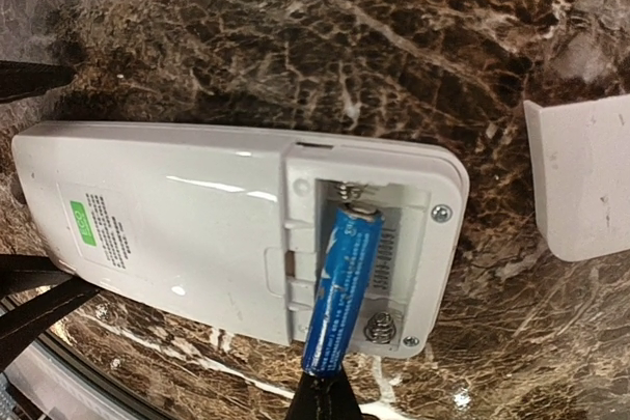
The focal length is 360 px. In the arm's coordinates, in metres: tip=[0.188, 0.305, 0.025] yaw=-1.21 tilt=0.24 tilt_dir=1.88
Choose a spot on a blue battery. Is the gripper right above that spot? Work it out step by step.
Blue battery: at (358, 223)
Where the gripper would land: (334, 340)
Error right in the picture ≈ 0.008 m
Error up in the picture ≈ 0.052 m
Picture right, in the arm's axes = (cos(yaw), sin(yaw)) = (cos(-1.21), sin(-1.21)) = (0.353, -0.936)
Picture up, in the arm's axes = (-sin(yaw), cos(yaw)) = (0.936, 0.353)
Move = error right · picture right + error up · picture up = 0.008 · (0.353, -0.936) + 0.052 · (0.936, 0.353) = (0.051, 0.011) m
Goal = tip + move = (0.188, 0.305) + (0.051, 0.011) = (0.239, 0.316) m
Length of the move = √(0.051² + 0.011²) = 0.052 m
Lined up (within 0.02 m)? 0.052 ≥ 0.02, so no
